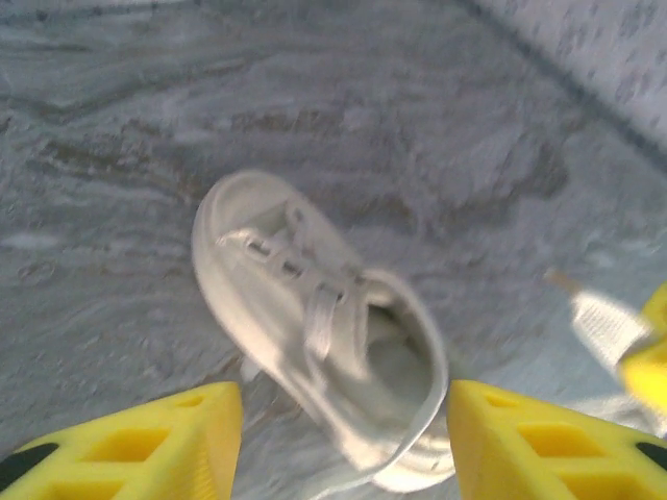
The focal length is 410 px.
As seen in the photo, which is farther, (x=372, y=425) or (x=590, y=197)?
(x=590, y=197)

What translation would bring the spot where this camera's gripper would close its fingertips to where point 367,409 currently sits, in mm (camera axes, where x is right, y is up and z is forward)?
(14, -50, 125)

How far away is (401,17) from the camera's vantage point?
1.958 feet

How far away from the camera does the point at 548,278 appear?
385 millimetres

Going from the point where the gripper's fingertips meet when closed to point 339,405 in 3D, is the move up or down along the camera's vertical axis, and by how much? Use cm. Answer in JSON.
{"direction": "down", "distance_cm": 5.1}

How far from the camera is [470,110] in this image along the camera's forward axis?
50.7cm

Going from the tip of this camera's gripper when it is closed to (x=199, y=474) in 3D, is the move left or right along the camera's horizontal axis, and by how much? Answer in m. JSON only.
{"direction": "left", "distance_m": 0.025}

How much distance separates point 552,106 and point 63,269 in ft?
1.979

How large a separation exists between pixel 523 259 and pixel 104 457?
1.284 feet

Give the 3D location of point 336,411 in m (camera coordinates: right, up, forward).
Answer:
(-0.001, -0.090, 0.227)

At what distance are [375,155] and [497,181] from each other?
0.140 meters

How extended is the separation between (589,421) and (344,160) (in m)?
0.357

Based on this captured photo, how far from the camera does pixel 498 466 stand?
0.210ft

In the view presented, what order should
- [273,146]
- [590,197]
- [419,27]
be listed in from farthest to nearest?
[419,27]
[590,197]
[273,146]

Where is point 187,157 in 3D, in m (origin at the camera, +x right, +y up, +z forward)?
(-0.133, 0.081, 0.358)

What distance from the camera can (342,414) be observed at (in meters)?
0.225

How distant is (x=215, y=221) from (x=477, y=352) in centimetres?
22.4

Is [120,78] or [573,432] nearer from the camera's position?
[573,432]

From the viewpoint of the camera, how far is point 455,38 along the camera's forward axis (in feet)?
1.980

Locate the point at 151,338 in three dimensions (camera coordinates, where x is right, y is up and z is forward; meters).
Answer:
(-0.124, -0.058, 0.269)

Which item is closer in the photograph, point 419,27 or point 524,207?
point 524,207

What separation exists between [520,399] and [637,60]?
0.699 m

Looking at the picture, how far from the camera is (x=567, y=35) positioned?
63.1 centimetres

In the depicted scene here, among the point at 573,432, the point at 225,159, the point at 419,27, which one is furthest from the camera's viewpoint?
the point at 419,27

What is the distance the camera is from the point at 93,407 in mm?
239

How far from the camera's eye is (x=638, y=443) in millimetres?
62

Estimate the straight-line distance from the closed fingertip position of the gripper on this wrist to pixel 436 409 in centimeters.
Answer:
11.8
